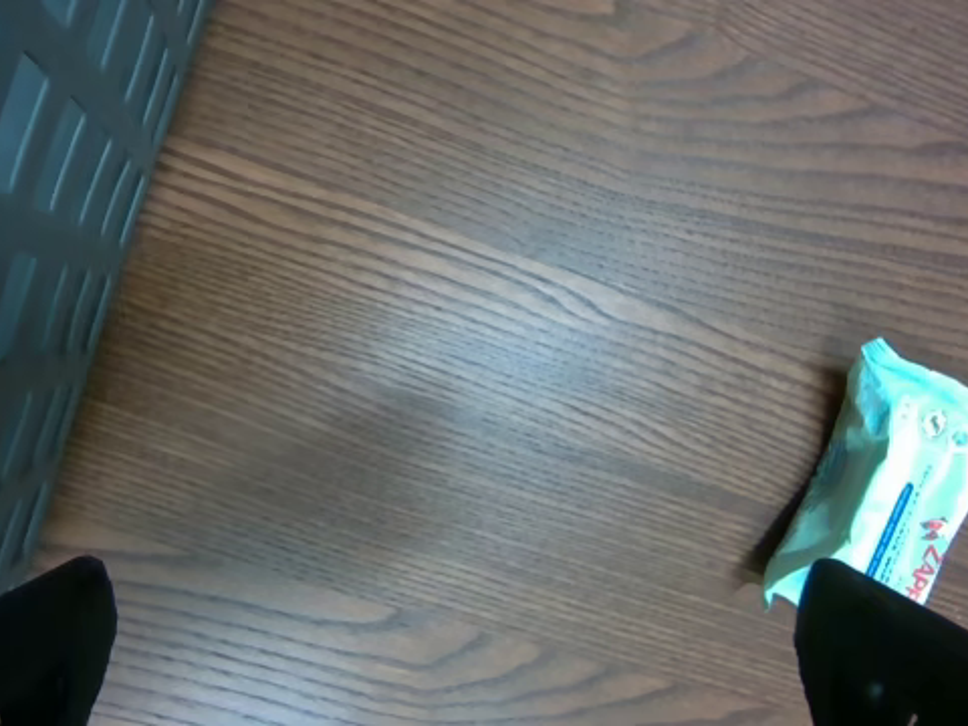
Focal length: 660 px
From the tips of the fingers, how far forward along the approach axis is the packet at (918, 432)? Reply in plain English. The forward offset of the packet at (918, 432) from the gripper's fingertips along the tool axis is 0.163 m.
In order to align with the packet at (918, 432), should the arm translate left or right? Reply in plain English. Compared with the jaws, the packet at (918, 432) is off to the right.
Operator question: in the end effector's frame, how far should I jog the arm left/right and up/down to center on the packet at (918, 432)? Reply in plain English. To line the gripper up with the packet at (918, 432) in its own frame, it should move 0.200 m to the right and 0.074 m down.
